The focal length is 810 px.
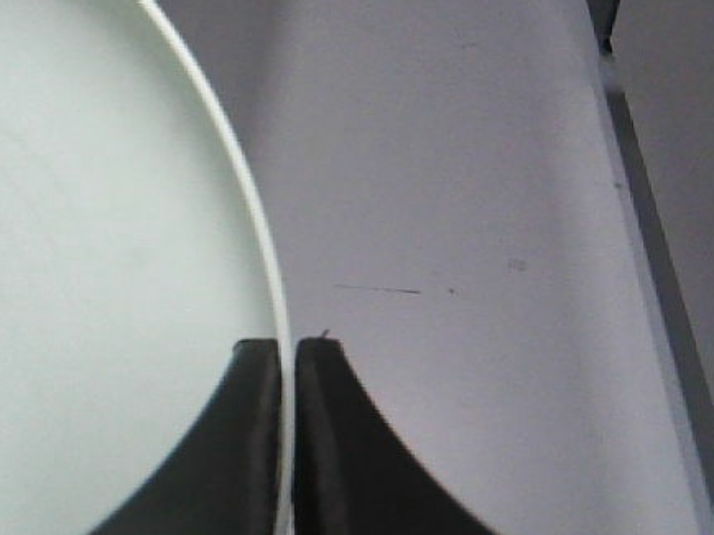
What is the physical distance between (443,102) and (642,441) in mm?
741

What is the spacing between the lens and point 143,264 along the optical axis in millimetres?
154

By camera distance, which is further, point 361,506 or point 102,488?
point 102,488

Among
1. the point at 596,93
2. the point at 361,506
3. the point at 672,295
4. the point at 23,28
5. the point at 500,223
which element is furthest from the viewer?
the point at 596,93

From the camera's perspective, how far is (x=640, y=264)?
53.03 inches

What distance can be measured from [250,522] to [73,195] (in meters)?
0.097

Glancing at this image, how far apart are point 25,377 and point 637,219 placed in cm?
136.7

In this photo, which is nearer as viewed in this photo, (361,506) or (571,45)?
(361,506)

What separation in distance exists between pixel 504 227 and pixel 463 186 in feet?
0.371

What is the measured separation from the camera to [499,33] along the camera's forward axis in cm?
173.7

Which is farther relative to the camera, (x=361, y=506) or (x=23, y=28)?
(x=23, y=28)

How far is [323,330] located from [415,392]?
0.170 metres

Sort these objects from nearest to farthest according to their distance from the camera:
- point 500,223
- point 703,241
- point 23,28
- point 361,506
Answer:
point 361,506 < point 23,28 < point 703,241 < point 500,223

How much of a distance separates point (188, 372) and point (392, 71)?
5.144 ft

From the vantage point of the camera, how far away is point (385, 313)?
127.3 cm

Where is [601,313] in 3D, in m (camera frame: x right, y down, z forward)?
(0.368, 0.067, 1.281)

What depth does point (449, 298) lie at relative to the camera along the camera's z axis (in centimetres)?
129.5

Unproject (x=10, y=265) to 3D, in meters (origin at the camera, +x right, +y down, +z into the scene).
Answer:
(-0.068, 0.000, 0.155)

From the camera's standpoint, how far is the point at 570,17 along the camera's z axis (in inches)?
69.62

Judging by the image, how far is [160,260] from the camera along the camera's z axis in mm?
154

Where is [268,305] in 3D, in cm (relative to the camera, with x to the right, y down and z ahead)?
(-1.6, 0.7, 14.7)

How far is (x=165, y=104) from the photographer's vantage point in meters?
0.151

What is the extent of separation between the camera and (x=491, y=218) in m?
1.403
